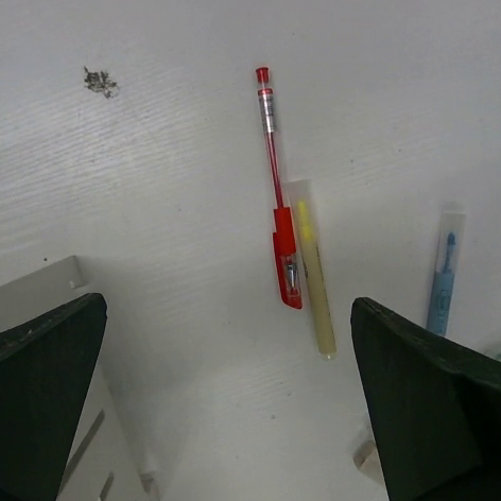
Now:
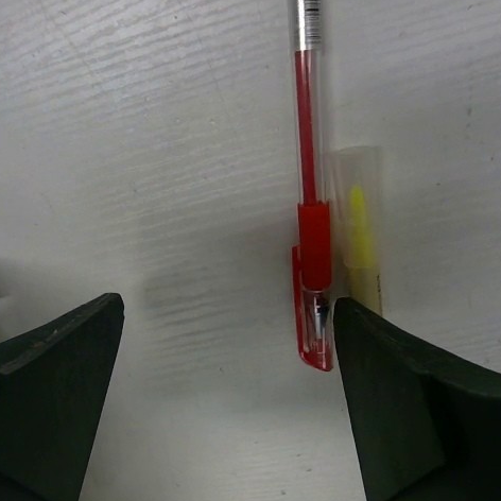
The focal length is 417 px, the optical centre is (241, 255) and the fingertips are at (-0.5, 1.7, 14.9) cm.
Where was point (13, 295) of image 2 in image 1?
[93, 282]
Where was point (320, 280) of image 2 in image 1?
[288, 249]
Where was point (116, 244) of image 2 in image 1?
[165, 243]
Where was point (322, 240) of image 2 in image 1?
[287, 227]
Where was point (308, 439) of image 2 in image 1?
[287, 368]
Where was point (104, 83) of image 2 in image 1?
[166, 151]
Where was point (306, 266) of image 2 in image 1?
[281, 244]
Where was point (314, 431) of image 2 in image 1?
[292, 360]
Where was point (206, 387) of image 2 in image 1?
[222, 335]
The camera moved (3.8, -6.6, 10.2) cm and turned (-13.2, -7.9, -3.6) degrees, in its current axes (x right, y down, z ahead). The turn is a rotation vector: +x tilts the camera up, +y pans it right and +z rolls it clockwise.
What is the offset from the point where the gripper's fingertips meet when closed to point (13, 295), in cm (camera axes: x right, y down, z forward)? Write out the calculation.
Match in image 1: (93, 282)
Lens distortion: small
Without the rotation = (93, 282) rotated by (13.2, 7.9, 3.6) degrees = (155, 179)
Parallax in x = 155 − 13 = 142 px
Pixels from centre = 155 − 241 = -86 px
Depth = (focal length × move right − pixels from centre × move ahead) ÷ parallax = (417 × 3.8 − (-86) × 10.2) ÷ 142 = (1584.6 − (-877.2)) ÷ 142 = 2461.8 ÷ 142 = 17.3 cm
Right of the camera = (x − centre x) × depth ÷ focal length = (13 − 241) × 17.3 ÷ 417 = -9.5 cm
Down from the camera = (y − centre y) × depth ÷ focal length = (295 − 255) × 17.3 ÷ 417 = 1.7 cm
Offset = (right, down, depth) − fingertips = (-9.5, 1.7, 17.3) − (-0.5, 1.7, 14.9) = (-9.0, 0.0, 2.4) cm
Between the fingers? no
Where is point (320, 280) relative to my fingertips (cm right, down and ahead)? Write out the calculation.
Match in image 1: (288, 249)
Lens distortion: small
Without the rotation = (288, 249) rotated by (13.2, 7.9, 3.6) degrees = (354, 154)
Parallax in y = 154 − 280 = -126 px
Pixels from centre = 154 − 255 = -101 px
Depth = (focal length × move down − pixels from centre × move ahead) ÷ parallax = (417 × (-6.6) − (-101) × 10.2) ÷ (-126) = (-2752.2 − (-1030.2)) ÷ (-126) = -1722 ÷ (-126) = 13.7 cm
Right of the camera = (x − centre x) × depth ÷ focal length = (320 − 241) × 13.7 ÷ 417 = 2.6 cm
Down from the camera = (y − centre y) × depth ÷ focal length = (280 − 255) × 13.7 ÷ 417 = 0.8 cm
Offset = (right, down, depth) − fingertips = (2.6, 0.8, 13.7) − (-0.5, 1.7, 14.9) = (3.1, -0.9, -1.2) cm
Between the fingers? maybe
